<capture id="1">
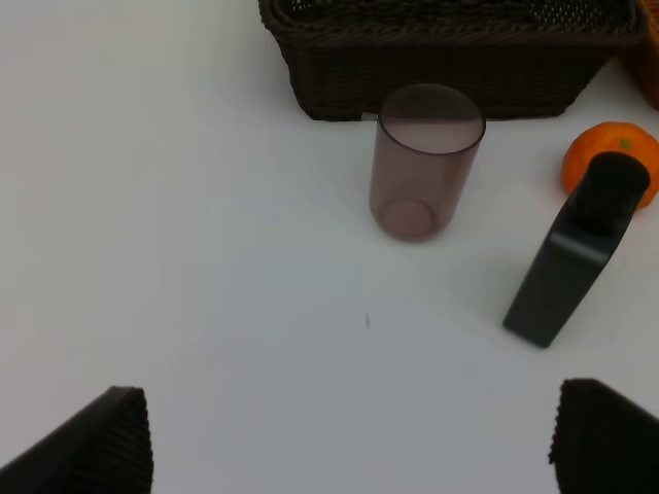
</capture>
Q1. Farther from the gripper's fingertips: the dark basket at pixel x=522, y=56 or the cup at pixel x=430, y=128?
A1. The dark basket.

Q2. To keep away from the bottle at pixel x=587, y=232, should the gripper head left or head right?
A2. Left.

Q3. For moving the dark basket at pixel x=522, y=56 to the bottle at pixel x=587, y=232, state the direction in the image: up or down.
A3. Down.

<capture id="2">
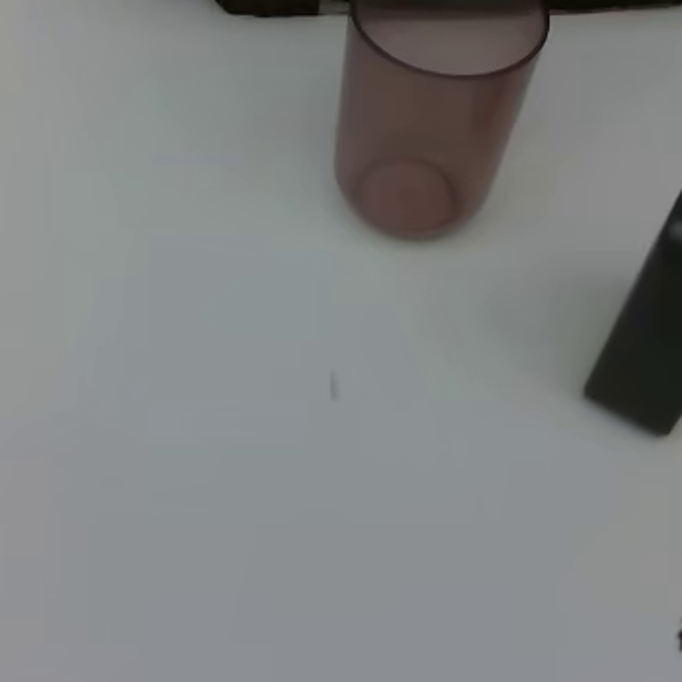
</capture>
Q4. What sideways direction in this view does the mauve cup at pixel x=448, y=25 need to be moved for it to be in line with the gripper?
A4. Left.

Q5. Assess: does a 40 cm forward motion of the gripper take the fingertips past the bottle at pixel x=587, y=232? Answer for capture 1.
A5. Yes.

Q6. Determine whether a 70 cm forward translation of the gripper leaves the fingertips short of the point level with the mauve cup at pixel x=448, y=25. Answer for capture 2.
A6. No.

